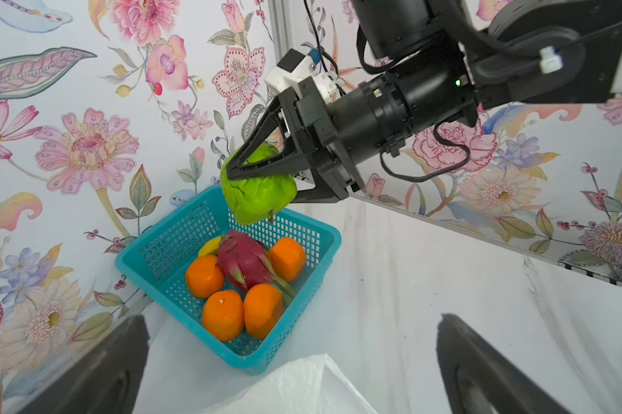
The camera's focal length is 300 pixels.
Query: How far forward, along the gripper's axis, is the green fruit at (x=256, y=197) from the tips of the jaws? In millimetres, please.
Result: 161
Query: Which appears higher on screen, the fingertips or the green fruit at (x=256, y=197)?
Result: The green fruit at (x=256, y=197)
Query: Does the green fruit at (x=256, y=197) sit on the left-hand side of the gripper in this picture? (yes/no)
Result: Yes
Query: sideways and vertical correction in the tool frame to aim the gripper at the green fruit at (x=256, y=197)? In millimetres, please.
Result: left by 29 / down by 55
